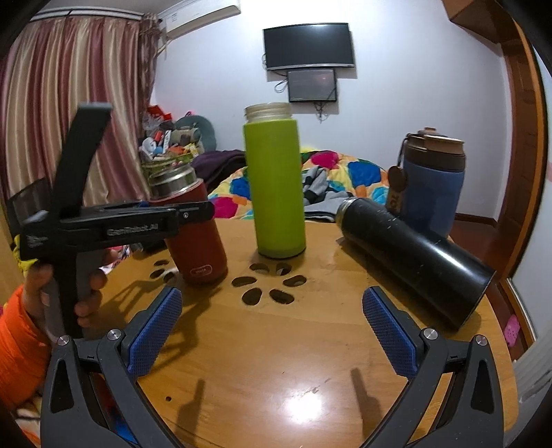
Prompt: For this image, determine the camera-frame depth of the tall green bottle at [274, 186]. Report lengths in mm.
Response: about 227 mm

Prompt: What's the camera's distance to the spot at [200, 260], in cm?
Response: about 21 cm

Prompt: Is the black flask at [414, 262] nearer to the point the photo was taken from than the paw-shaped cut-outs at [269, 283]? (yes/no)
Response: yes

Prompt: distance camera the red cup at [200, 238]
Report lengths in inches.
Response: about 8 in

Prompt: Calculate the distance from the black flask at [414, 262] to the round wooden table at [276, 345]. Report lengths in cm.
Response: about 14 cm

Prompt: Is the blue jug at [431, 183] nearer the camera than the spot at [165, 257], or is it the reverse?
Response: the blue jug at [431, 183]

